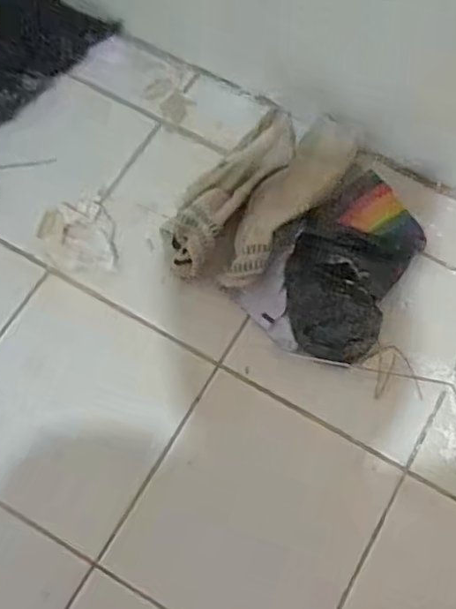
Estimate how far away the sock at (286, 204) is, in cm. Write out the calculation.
Opposite edges: (350, 127), (218, 281)
True size ≈ 20.2 cm
Apparent size = √((350 - 218)² + (281 - 127)²) = 203 px
Focal length ≈ 590 px
Depth = focal length × true size / apparent size = 590 × 20.2 / 203 = 58.7 cm
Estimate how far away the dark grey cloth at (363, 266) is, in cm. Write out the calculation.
Opposite edges: (382, 179), (296, 352)
True size ≈ 18.8 cm
Apparent size = √((382 - 296)² + (352 - 179)²) = 193 px
Depth = focal length × true size / apparent size = 590 × 18.8 / 193 = 57.5 cm
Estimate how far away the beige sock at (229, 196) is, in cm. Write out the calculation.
Opposite edges: (287, 114), (171, 258)
True size ≈ 18.8 cm
Apparent size = √((287 - 171)² + (258 - 114)²) = 185 px
Depth = focal length × true size / apparent size = 590 × 18.8 / 185 = 60.0 cm
